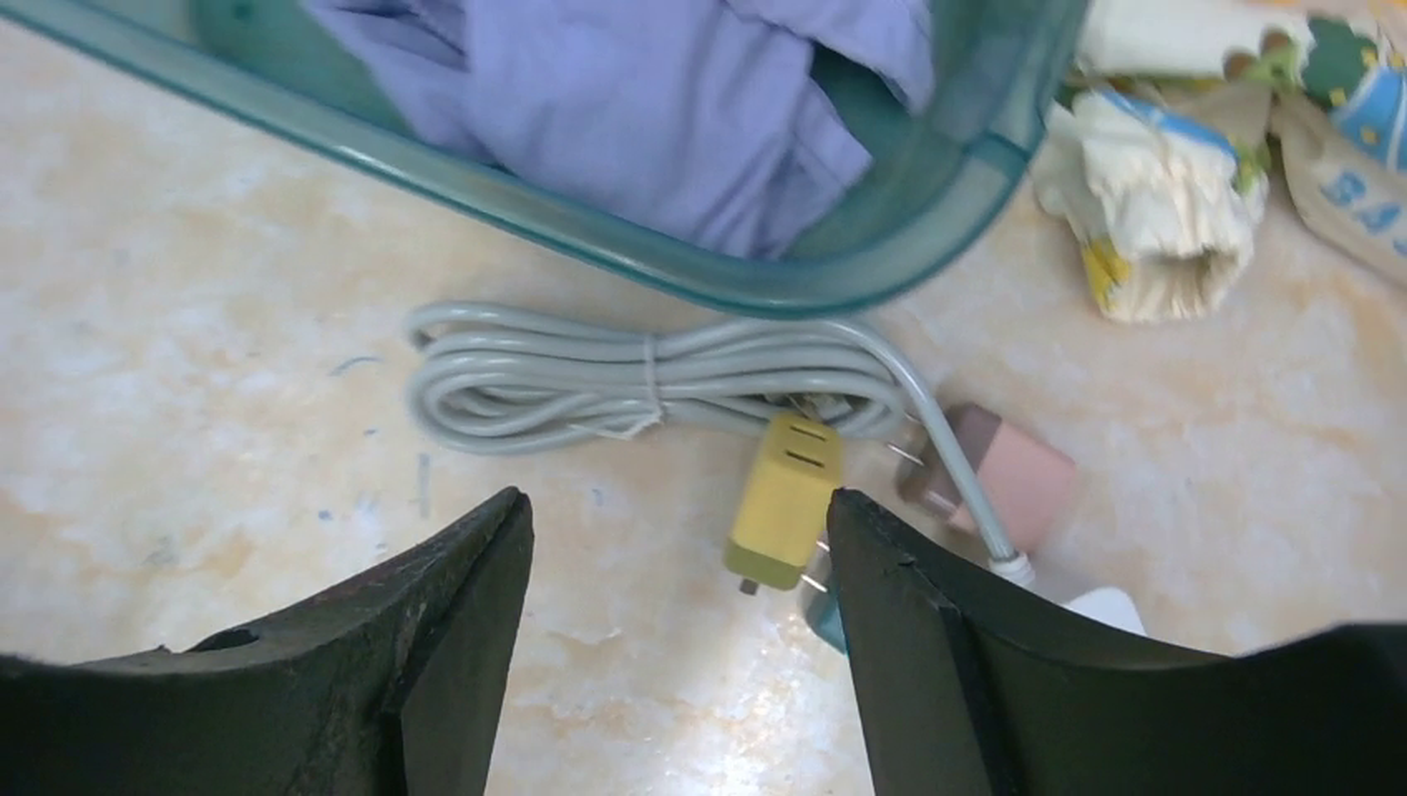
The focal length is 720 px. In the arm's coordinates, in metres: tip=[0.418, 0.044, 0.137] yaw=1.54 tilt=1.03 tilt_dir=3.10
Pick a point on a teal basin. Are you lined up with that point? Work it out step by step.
Teal basin: pixel (797, 282)
Where the gripper would land, going straight down: (686, 511)
Error right in the picture ≈ 0.030 m
Error up in the picture ≈ 0.060 m
Picture right, in the arm's axes = (cos(yaw), sin(yaw)) = (cos(1.54), sin(1.54)) = (0.031, 1.000)
Picture up, in the arm's axes = (-sin(yaw), cos(yaw)) = (-1.000, 0.031)
Move = error right · picture right + error up · picture up = 0.030 · (0.031, 1.000) + 0.060 · (-1.000, 0.031) = (-0.059, 0.032) m
Goal = tip + move = (0.418, 0.044) + (-0.059, 0.032) = (0.359, 0.076) m
Distance to move = √((-0.059)² + 0.032²) = 0.067 m
Lined up (within 0.02 m)? 0.067 ≥ 0.02, so no
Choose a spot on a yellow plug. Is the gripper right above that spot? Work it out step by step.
Yellow plug: pixel (783, 499)
Where the gripper would land, going straight down: (686, 511)
Error right in the picture ≈ 0.030 m
Error up in the picture ≈ 0.003 m
Picture right, in the arm's axes = (cos(yaw), sin(yaw)) = (cos(1.54), sin(1.54)) = (0.031, 1.000)
Picture up, in the arm's axes = (-sin(yaw), cos(yaw)) = (-1.000, 0.031)
Move = error right · picture right + error up · picture up = 0.030 · (0.031, 1.000) + 0.003 · (-1.000, 0.031) = (-0.002, 0.030) m
Goal = tip + move = (0.418, 0.044) + (-0.002, 0.030) = (0.416, 0.074) m
Distance to move = √((-0.002)² + 0.030²) = 0.030 m
Lined up (within 0.02 m)? 0.030 ≥ 0.02, so no
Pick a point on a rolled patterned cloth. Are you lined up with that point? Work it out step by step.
Rolled patterned cloth: pixel (1163, 201)
Where the gripper would land, going straight down: (686, 511)
Error right in the picture ≈ 0.156 m
Error up in the picture ≈ 0.100 m
Picture right, in the arm's axes = (cos(yaw), sin(yaw)) = (cos(1.54), sin(1.54)) = (0.031, 1.000)
Picture up, in the arm's axes = (-sin(yaw), cos(yaw)) = (-1.000, 0.031)
Move = error right · picture right + error up · picture up = 0.156 · (0.031, 1.000) + 0.100 · (-1.000, 0.031) = (-0.095, 0.159) m
Goal = tip + move = (0.418, 0.044) + (-0.095, 0.159) = (0.323, 0.203) m
Distance to move = √((-0.095)² + 0.159²) = 0.185 m
Lined up (within 0.02 m)? 0.185 ≥ 0.02, so no
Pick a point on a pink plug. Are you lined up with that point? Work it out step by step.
Pink plug: pixel (1011, 473)
Where the gripper would land, going straight down: (686, 511)
Error right in the picture ≈ 0.112 m
Error up in the picture ≈ 0.012 m
Picture right, in the arm's axes = (cos(yaw), sin(yaw)) = (cos(1.54), sin(1.54)) = (0.031, 1.000)
Picture up, in the arm's axes = (-sin(yaw), cos(yaw)) = (-1.000, 0.031)
Move = error right · picture right + error up · picture up = 0.112 · (0.031, 1.000) + 0.012 · (-1.000, 0.031) = (-0.009, 0.112) m
Goal = tip + move = (0.418, 0.044) + (-0.009, 0.112) = (0.409, 0.156) m
Distance to move = √((-0.009)² + 0.112²) = 0.112 m
Lined up (within 0.02 m)? 0.112 ≥ 0.02, so no
